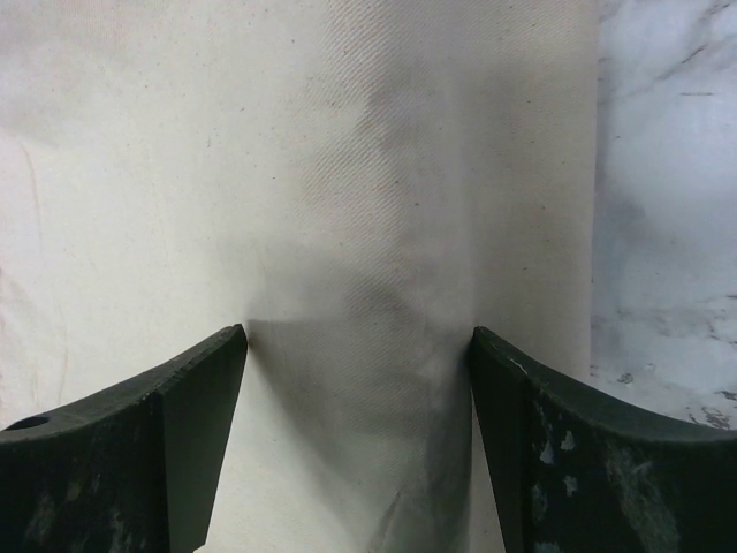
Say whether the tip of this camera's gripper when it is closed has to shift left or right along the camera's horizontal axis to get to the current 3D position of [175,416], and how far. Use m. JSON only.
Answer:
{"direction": "left", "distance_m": 0.037}

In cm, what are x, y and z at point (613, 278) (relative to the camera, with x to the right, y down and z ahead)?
(7.6, -0.1, 14.1)

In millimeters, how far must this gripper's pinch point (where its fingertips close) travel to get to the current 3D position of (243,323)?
38

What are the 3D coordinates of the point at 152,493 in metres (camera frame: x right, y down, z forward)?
(-0.043, 0.042, 0.088)

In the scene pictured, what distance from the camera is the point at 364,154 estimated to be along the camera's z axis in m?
0.113

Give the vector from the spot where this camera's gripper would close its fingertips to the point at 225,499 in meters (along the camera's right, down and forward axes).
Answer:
(-0.060, 0.078, 0.051)

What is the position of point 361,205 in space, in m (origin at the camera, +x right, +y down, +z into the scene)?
(-0.003, -0.019, 0.116)

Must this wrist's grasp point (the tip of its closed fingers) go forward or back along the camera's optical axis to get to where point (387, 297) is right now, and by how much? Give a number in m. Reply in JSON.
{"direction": "back", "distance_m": 0.030}

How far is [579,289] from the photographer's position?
0.471 ft

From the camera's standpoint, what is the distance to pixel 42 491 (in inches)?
2.33

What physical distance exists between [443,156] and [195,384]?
86 millimetres

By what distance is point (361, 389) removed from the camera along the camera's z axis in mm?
128

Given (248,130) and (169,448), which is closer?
(169,448)

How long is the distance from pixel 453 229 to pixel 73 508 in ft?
0.333

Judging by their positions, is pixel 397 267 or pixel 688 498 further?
pixel 397 267

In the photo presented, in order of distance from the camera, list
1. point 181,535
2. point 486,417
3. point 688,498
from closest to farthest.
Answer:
point 688,498, point 181,535, point 486,417

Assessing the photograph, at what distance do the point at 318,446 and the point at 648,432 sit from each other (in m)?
0.104

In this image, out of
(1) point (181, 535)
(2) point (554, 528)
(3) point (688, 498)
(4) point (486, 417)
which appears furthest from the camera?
(4) point (486, 417)

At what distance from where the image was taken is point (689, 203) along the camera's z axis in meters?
0.126

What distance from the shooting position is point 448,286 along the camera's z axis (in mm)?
127

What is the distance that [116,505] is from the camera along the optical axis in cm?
7.6

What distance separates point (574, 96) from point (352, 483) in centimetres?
13.4

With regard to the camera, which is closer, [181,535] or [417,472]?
[181,535]

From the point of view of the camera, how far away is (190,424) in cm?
10.6

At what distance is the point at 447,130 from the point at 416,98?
0.013m

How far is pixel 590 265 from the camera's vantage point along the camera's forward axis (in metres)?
0.142

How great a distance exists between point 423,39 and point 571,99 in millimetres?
50
